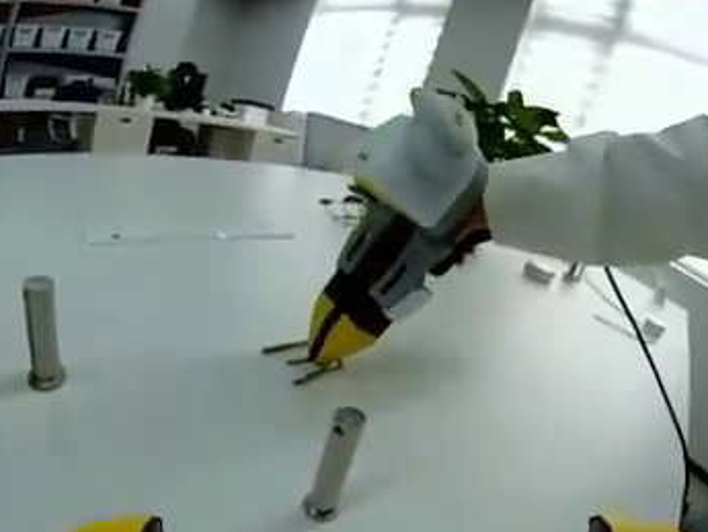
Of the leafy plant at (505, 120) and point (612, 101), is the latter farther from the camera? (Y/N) Y.
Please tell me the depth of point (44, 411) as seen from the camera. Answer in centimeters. Point (44, 411) sits about 19.0 centimetres away.
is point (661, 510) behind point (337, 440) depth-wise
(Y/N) Y.
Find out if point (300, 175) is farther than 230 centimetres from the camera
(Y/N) N.
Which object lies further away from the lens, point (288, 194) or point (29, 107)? Point (29, 107) is further away.
